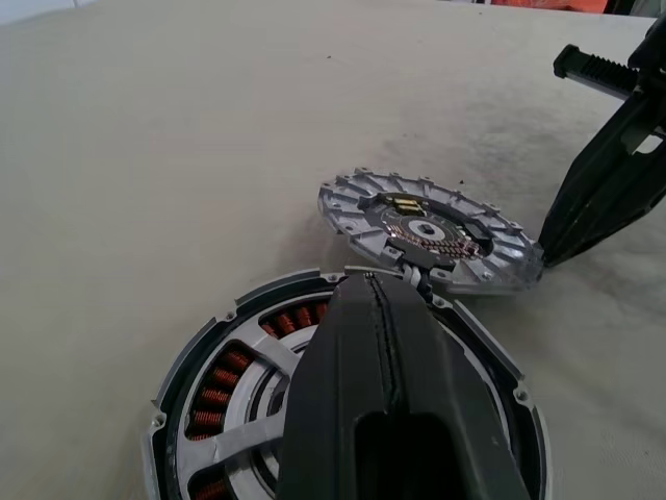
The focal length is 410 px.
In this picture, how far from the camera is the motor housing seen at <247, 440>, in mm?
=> approximately 95 millimeters
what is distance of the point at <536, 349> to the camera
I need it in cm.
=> approximately 14.6 centimeters
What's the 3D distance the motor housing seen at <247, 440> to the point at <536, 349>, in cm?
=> approximately 10.7 centimeters
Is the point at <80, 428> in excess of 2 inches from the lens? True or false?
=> true
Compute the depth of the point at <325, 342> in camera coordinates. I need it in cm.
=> approximately 7.0 centimeters
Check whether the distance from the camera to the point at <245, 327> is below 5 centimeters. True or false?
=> false
